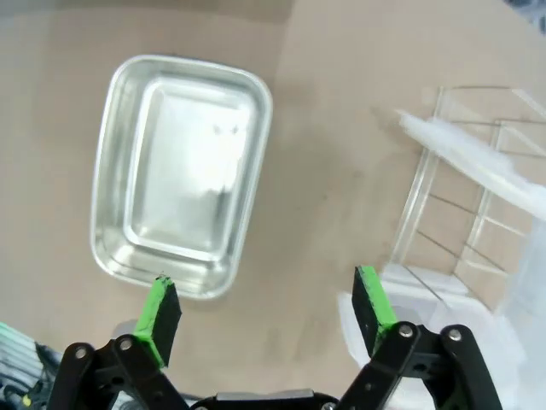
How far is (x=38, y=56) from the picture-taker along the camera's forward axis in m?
0.25

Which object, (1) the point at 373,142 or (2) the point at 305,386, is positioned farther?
(2) the point at 305,386

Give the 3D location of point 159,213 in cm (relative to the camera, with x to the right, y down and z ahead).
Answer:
(-11.4, 0.4, 28.6)

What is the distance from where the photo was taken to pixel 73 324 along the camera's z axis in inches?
12.30

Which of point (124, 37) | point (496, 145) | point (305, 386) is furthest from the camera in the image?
point (305, 386)

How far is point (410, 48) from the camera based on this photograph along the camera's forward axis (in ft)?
0.88

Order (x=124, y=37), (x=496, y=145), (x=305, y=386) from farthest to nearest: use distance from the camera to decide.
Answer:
(x=305, y=386) > (x=496, y=145) > (x=124, y=37)

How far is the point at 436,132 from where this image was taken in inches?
11.01

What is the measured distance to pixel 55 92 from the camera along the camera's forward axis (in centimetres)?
26.0

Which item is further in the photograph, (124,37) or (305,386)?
(305,386)

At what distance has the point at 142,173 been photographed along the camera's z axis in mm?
278

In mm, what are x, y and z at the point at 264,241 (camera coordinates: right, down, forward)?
(-11, 30, 296)

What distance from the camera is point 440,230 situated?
305 mm

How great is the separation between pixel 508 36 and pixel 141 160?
459 millimetres

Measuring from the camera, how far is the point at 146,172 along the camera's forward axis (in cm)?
27.7

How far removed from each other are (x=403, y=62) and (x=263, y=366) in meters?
0.36

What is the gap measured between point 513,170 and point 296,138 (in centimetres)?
26.9

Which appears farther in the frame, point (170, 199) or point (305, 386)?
point (305, 386)

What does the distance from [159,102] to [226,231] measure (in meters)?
0.14

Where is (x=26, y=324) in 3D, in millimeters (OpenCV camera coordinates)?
(-353, 161, 313)

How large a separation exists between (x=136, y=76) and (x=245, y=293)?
0.24 meters

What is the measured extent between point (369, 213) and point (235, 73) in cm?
18.4

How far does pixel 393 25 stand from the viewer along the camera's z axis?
26.2cm
